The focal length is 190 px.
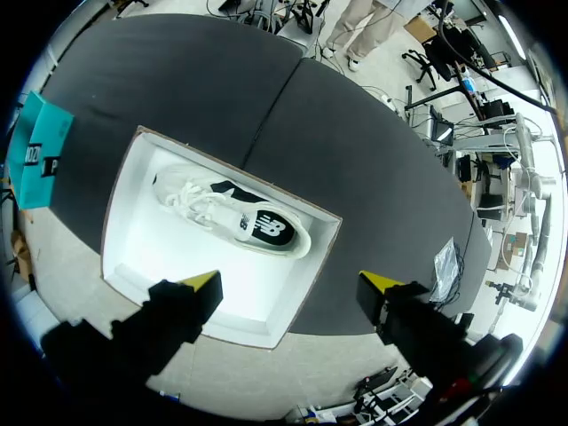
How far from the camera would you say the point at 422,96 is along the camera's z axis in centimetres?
150.4

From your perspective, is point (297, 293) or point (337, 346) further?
point (337, 346)

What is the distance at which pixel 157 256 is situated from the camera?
1.028ft

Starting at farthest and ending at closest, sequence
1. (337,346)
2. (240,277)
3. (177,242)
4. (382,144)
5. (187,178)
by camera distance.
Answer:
(337,346) > (382,144) > (240,277) > (177,242) > (187,178)

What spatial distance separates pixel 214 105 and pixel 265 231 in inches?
11.07

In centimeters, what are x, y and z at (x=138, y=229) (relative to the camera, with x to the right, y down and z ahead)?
(-31.0, 4.2, 29.8)

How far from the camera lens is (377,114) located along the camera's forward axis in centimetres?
43.5

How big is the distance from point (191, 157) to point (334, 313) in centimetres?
50.2

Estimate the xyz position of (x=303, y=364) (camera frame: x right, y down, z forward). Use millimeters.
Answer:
(153, 1530, 1369)

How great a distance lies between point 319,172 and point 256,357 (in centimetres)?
163.9

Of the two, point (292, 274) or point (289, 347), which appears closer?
point (292, 274)

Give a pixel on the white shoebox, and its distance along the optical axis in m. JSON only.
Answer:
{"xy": [134, 258], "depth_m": 0.297}

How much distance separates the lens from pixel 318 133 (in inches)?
15.41

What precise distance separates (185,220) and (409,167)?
1.950 feet

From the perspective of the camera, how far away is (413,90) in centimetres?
145.3

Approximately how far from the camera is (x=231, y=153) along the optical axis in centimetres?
34.7

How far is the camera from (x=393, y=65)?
4.493 feet

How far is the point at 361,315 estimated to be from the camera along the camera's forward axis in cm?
47.6
